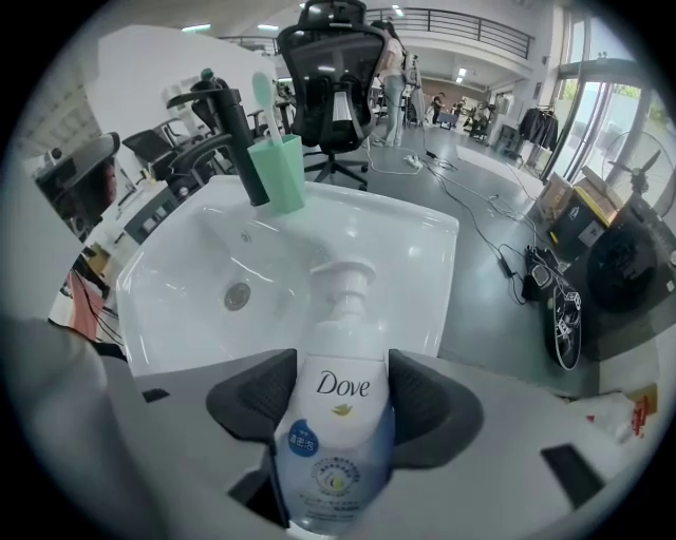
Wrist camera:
The camera sees point [488, 270] at a depth of 76.7 cm.
Looking through the camera, point [295, 162] is about 16.9 cm away.
By my estimate, point [246, 184] is 21.2 cm from the camera.
